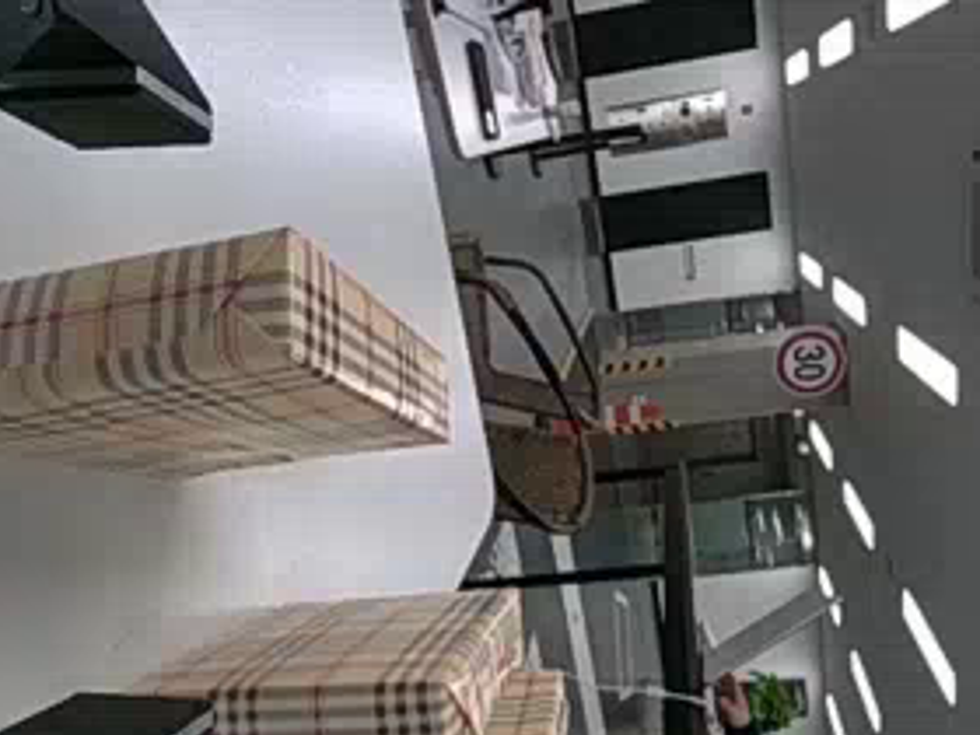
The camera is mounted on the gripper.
The round red-rimmed sign is roughly 0.42 m across.
Looking at the plaid box near (183,362) and the round red-rimmed sign, the camera sits closer to the plaid box.
The direct distance between the round red-rimmed sign near (810,372) and the plaid box near (183,362) works out to 4.95 m.
